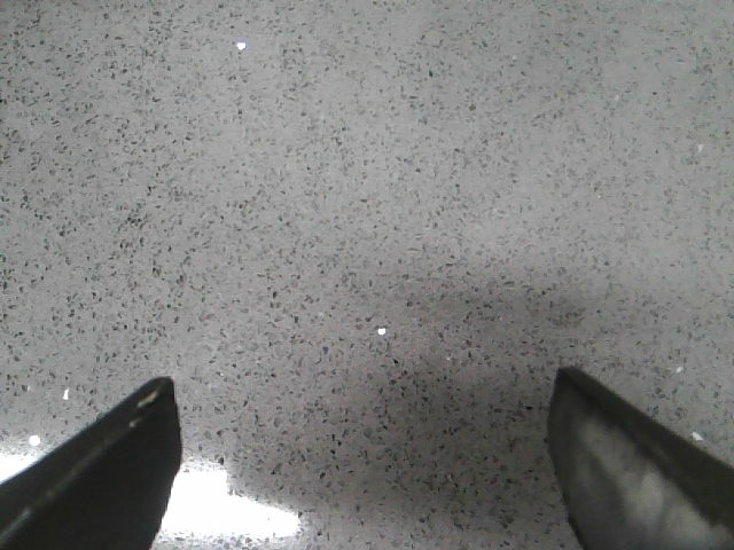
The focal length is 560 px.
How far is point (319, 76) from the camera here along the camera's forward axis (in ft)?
0.921

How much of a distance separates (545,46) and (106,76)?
8.63 inches

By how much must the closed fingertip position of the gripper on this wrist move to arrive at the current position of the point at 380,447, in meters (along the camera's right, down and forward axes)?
(0.004, 0.046, 0.121)

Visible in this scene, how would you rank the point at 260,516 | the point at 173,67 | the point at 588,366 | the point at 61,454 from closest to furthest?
the point at 61,454, the point at 260,516, the point at 588,366, the point at 173,67

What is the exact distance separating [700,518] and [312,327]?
0.191m

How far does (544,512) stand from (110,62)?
28.4 centimetres

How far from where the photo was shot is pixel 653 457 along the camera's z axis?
81mm

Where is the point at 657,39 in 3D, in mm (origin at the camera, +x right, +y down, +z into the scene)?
(154, -116, 297)

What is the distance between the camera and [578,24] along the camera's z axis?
297mm

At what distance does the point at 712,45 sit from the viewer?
0.979 feet

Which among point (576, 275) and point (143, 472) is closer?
point (143, 472)

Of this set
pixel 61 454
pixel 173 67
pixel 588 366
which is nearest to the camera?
pixel 61 454

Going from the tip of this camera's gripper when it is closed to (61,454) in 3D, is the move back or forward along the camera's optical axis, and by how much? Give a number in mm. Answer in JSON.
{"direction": "back", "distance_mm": 33}

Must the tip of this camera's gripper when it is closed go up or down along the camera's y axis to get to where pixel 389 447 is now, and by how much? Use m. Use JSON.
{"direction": "down", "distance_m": 0.046}

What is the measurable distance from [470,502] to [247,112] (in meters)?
0.202

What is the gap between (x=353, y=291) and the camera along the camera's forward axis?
0.831 ft

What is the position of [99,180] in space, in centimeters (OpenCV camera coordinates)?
(-12.1, -3.7, 26.1)

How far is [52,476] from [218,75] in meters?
0.236

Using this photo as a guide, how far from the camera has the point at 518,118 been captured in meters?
0.281

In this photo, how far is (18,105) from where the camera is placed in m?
0.268

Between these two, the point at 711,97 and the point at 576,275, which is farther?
the point at 711,97

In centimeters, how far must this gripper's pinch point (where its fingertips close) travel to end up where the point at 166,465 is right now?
4.1

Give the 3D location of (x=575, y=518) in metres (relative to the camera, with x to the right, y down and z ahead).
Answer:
(0.039, 0.048, 0.106)

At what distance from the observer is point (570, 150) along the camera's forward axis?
0.911ft

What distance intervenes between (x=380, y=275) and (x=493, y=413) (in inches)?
3.03

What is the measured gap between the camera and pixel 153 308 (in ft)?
0.810
